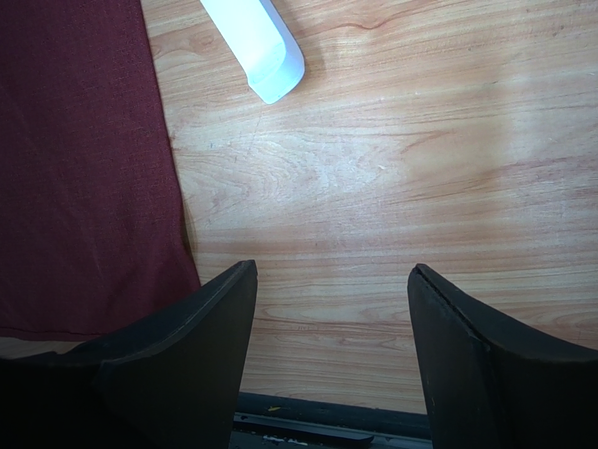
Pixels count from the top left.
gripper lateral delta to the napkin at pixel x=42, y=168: Left 24.1 cm.
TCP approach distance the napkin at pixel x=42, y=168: 16.3 cm.
